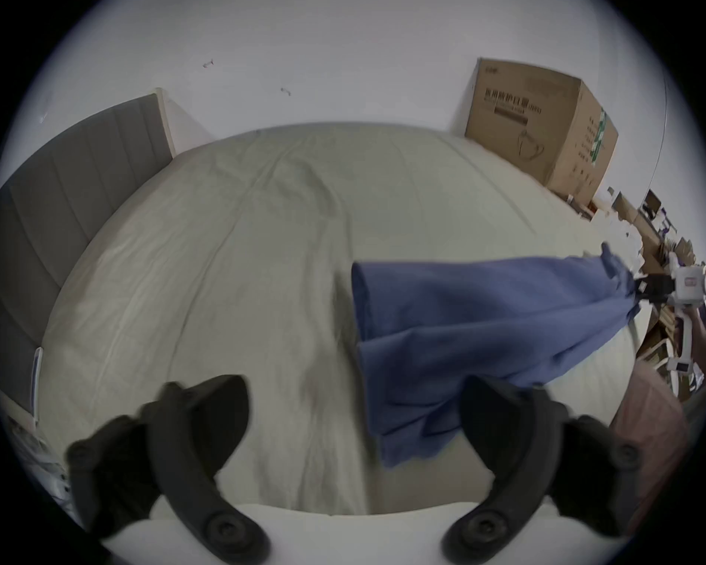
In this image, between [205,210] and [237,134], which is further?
[237,134]

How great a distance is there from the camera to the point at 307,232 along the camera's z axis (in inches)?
9.29

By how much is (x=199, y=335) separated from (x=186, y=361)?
1.02 inches

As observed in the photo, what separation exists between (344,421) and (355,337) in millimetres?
63

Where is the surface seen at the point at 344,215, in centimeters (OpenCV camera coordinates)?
(-1.1, -8.5, 25.9)

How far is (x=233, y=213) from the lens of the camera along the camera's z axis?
0.864 ft

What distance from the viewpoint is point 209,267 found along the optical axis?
199 millimetres

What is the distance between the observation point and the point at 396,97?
2.371ft

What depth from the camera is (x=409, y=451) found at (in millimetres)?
101

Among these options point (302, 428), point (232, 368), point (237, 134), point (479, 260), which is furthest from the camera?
point (237, 134)

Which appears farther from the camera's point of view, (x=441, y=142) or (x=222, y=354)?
(x=441, y=142)

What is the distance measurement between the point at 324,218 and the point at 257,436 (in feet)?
0.77

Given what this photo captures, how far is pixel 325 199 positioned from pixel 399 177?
0.16m

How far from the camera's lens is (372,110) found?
0.76m

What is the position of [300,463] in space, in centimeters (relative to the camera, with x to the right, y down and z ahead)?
(-3.4, 11.6, 10.1)

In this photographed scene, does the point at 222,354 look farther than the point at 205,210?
No

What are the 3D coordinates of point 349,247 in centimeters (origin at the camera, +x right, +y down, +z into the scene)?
(-0.3, -3.6, 22.1)

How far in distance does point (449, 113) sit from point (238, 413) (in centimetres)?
130.3

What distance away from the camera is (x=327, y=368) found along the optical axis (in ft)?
0.47

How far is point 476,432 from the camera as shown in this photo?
6.3 cm

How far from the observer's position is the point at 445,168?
0.41 meters

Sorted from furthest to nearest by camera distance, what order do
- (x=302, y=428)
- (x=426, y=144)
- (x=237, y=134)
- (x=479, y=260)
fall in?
(x=237, y=134) > (x=426, y=144) > (x=479, y=260) > (x=302, y=428)

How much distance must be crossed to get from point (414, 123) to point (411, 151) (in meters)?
0.58
